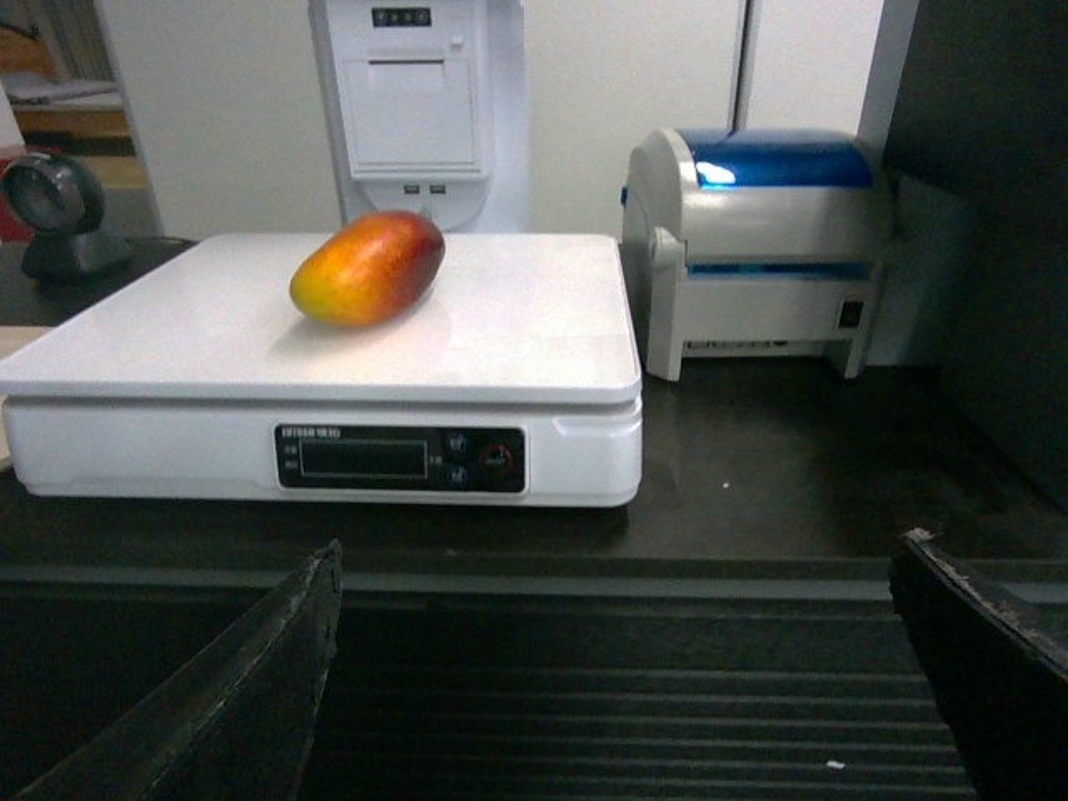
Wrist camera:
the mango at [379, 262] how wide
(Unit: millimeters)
58 mm
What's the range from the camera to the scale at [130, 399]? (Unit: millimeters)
358 mm
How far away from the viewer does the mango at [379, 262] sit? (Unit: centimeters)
38.3 cm
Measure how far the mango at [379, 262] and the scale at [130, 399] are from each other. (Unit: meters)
0.150 m
